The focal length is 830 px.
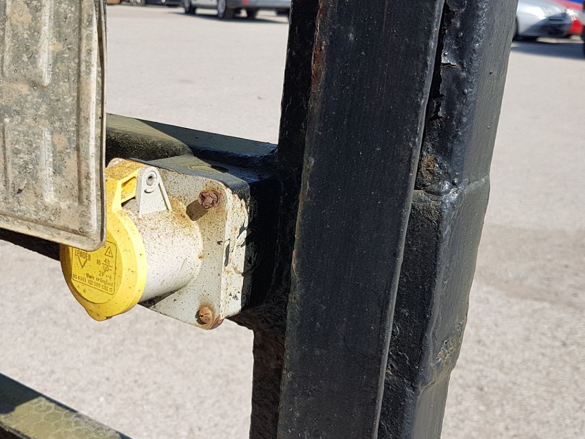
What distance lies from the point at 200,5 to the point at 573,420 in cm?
1691

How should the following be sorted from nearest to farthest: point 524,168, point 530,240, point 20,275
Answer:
point 20,275 → point 530,240 → point 524,168

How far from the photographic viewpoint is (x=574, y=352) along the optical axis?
10.2ft

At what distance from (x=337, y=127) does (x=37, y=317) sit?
2.54 m

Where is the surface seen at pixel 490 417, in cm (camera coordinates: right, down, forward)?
(61, 62, 264)

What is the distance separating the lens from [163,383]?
267 cm

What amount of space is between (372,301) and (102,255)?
278 millimetres

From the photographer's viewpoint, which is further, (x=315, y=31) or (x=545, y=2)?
(x=545, y=2)

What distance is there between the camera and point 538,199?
5.19m

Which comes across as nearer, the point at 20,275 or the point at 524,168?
the point at 20,275

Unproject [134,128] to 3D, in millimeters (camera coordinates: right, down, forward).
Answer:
(-216, -124, 1116)

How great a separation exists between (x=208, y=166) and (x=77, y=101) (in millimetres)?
191

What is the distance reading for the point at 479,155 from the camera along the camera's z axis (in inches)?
32.0

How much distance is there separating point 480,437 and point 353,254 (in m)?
1.92

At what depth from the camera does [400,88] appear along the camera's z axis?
727mm

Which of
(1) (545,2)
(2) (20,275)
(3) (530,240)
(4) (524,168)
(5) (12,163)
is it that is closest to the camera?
(5) (12,163)

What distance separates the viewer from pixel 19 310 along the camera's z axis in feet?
10.2

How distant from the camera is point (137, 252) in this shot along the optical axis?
0.82m

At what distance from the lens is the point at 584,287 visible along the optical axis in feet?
12.3

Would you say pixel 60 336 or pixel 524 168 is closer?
pixel 60 336

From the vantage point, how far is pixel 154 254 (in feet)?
2.75

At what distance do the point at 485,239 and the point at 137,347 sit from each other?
2.13m

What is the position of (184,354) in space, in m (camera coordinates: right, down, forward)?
(-0.38, 0.48, 2.89)
